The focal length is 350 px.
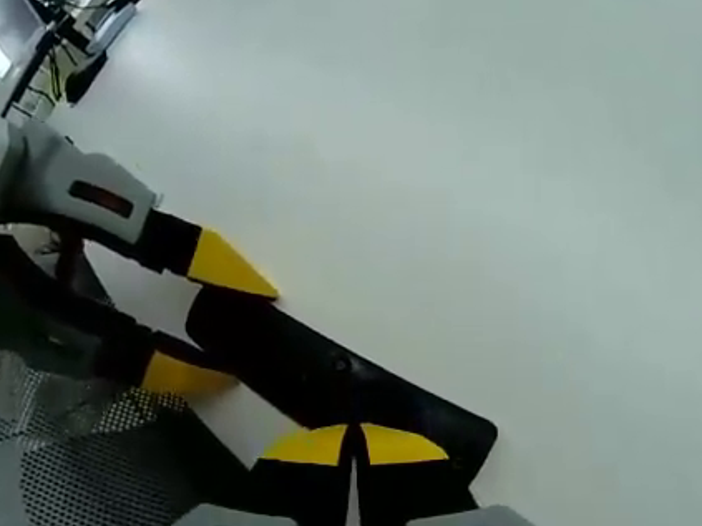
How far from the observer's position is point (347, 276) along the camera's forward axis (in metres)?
0.15

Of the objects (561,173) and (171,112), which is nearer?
(561,173)

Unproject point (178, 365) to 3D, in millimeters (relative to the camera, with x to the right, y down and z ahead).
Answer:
(-74, 44, 134)

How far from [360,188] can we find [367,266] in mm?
39

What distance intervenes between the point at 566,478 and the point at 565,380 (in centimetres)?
4.3

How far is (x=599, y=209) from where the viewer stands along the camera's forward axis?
12.5 cm

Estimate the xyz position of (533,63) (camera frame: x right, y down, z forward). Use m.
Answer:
(0.100, -0.111, 0.152)

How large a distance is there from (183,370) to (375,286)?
93 mm

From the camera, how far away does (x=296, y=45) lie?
0.705ft

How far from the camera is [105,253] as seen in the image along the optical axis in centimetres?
22.9

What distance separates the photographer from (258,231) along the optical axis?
0.18 metres

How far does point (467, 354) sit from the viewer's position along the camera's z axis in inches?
5.12

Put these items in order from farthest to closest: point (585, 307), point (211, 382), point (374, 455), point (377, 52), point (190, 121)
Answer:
point (190, 121), point (377, 52), point (211, 382), point (585, 307), point (374, 455)

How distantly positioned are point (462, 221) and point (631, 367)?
0.10 metres

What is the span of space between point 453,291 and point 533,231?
0.141 ft

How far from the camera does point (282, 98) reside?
201mm

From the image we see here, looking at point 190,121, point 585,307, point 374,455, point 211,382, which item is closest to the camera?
point 374,455

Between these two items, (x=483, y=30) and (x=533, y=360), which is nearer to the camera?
(x=533, y=360)

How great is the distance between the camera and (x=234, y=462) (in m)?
0.15

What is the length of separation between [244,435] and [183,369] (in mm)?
47

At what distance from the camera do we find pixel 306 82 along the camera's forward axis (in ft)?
0.65

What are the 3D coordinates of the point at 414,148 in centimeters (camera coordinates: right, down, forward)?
(3.0, -5.5, 16.1)

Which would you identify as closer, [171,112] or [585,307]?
[585,307]
